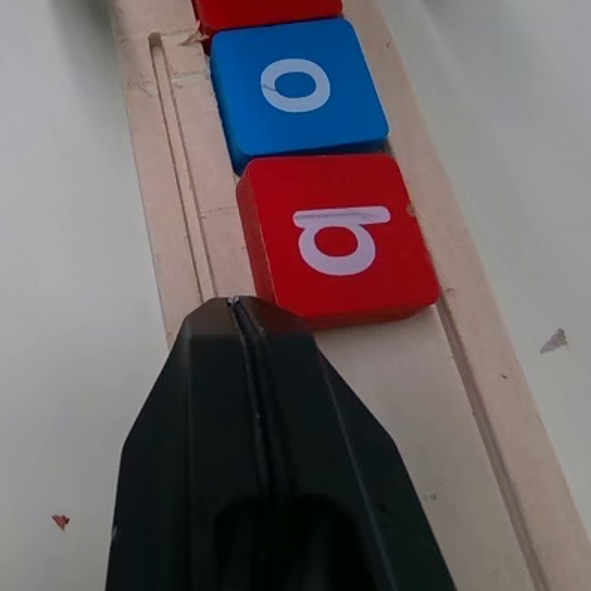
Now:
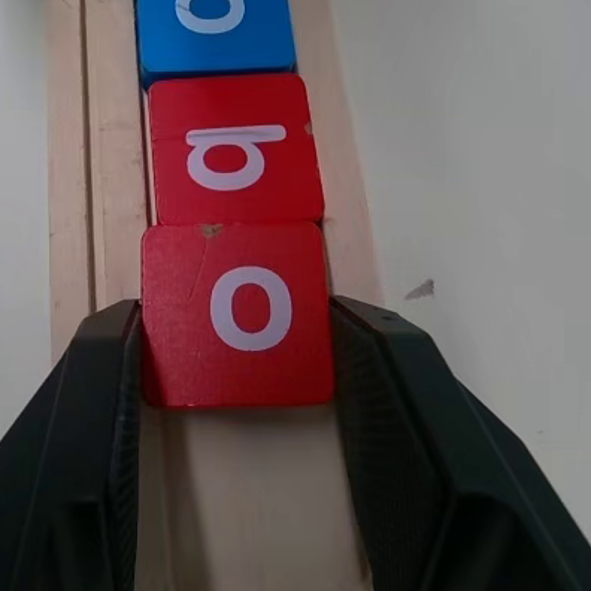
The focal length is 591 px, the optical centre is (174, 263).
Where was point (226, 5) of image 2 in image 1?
[311, 82]
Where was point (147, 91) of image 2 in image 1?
[241, 175]
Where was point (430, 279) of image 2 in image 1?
[560, 329]
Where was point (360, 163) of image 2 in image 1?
[462, 223]
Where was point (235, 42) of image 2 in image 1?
[326, 119]
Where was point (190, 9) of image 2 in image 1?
[276, 89]
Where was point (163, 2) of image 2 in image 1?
[248, 83]
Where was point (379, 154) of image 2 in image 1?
[479, 211]
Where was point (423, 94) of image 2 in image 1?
[507, 147]
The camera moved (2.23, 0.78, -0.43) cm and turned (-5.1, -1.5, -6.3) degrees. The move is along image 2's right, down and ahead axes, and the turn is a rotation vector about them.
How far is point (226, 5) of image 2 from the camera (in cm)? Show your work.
Same point in image 1: (311, 82)
Lens distortion: small
Corrected for the turn = (311, 82) rotated by (5.1, 1.5, 6.3) degrees = (355, 39)
Disparity in x = 355 - 226 = 129 px
Pixels from centre = 355 - 174 = 181 px
Depth = (focal length · move right - pixels from centre · move ahead) / disparity = (591 · 2.23 - 181 · (-0.43)) / 129 = (1317.93 - (-77.83)) / 129 = 1395.76 / 129 = 10.8 cm
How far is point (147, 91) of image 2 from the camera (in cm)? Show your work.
Same point in image 1: (241, 175)
Lens distortion: small
Corrected for the turn = (241, 175) rotated by (5.1, 1.5, 6.3) degrees = (270, 129)
Disparity in x = 270 - 147 = 123 px
Pixels from centre = 270 - 174 = 96 px
Depth = (focal length · move right - pixels from centre · move ahead) / disparity = (591 · 2.23 - 96 · (-0.43)) / 123 = (1317.93 - (-41.28)) / 123 = 1359.21 / 123 = 11.1 cm
